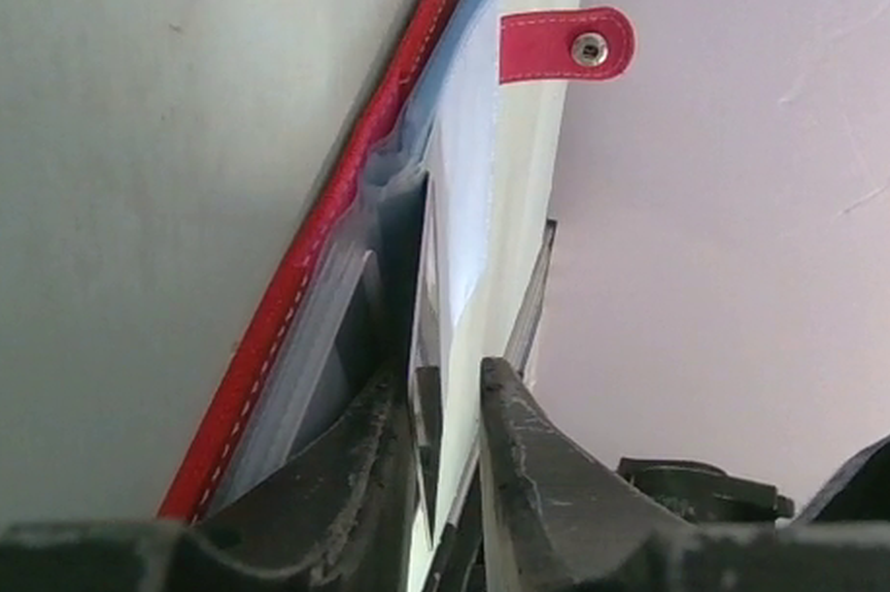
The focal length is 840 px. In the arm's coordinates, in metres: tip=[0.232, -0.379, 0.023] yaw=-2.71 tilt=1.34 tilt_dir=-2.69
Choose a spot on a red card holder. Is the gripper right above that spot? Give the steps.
Red card holder: pixel (548, 39)
Spot straight below the gripper: (444, 373)
Offset right in the picture ≈ 0.099 m
Offset up in the picture ≈ 0.005 m
Picture right, in the arm's axes = (cos(yaw), sin(yaw)) = (cos(-2.71), sin(-2.71)) = (-0.908, -0.418)
Picture up, in the arm's axes = (-sin(yaw), cos(yaw)) = (0.418, -0.908)
Move = offset right · picture right + offset up · picture up = 0.099 · (-0.908, -0.418) + 0.005 · (0.418, -0.908) = (-0.088, -0.046) m
Target = tip + move = (0.232, -0.379) + (-0.088, -0.046) = (0.144, -0.425) m
Distance to move = √((-0.088)² + (-0.046)²) = 0.099 m
Lined up (within 0.02 m)? 0.099 ≥ 0.02, so no
